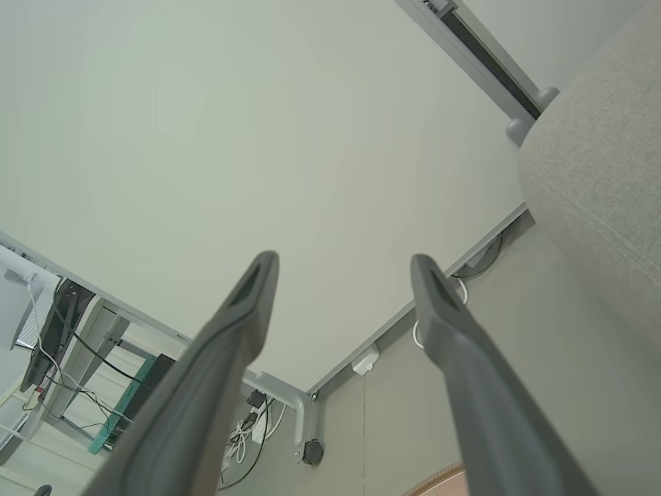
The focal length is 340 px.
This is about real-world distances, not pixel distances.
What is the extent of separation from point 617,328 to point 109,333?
148.6 centimetres

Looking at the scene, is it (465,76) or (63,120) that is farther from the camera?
(63,120)

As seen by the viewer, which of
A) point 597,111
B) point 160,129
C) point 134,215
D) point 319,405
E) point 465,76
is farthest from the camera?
point 319,405

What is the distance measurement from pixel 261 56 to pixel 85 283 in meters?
0.752

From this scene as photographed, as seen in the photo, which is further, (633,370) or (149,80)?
(149,80)

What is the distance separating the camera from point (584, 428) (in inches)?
18.31

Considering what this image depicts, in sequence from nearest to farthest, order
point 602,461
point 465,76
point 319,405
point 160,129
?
point 602,461
point 465,76
point 160,129
point 319,405

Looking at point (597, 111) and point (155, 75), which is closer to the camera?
point (597, 111)

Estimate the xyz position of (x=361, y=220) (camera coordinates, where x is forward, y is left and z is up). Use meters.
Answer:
(0.776, -0.070, 0.064)

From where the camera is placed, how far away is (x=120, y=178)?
76.0 centimetres

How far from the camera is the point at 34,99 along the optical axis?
0.683 meters

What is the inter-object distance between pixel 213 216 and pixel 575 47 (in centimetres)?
81.2

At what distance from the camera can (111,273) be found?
892mm

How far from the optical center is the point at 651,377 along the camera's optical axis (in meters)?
0.429

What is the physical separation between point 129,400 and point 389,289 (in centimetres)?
156.0

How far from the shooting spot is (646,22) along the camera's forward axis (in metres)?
0.298

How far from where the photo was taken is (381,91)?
25.18 inches

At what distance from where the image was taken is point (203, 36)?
2.001 feet

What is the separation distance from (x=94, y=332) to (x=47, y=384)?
40.3cm

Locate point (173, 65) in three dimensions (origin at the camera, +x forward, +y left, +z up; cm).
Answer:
(63.8, 29.7, 34.5)

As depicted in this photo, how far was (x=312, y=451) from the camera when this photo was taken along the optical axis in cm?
95.5

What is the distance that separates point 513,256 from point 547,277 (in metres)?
0.116

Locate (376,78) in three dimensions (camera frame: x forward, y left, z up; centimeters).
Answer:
(62.9, -8.7, 32.2)
